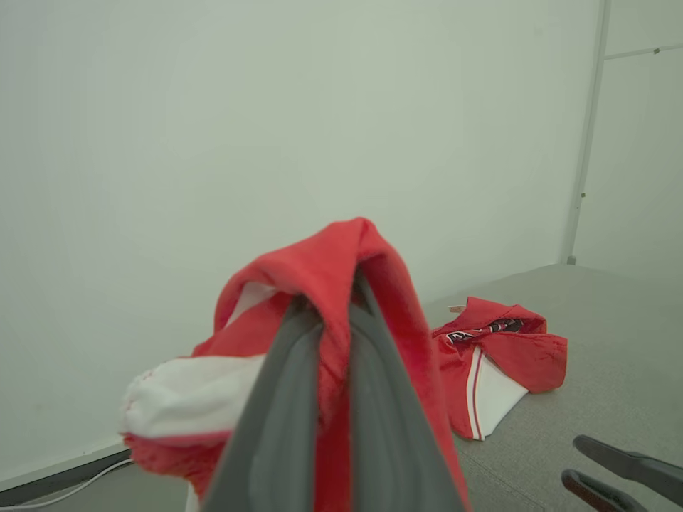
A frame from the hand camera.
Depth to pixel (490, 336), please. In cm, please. 53.2
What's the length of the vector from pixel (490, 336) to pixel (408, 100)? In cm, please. 68.3
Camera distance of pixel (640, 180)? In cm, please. 131.6
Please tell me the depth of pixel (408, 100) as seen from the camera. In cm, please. 94.0
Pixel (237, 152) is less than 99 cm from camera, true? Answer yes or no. yes
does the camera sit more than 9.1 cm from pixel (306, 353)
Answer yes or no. no
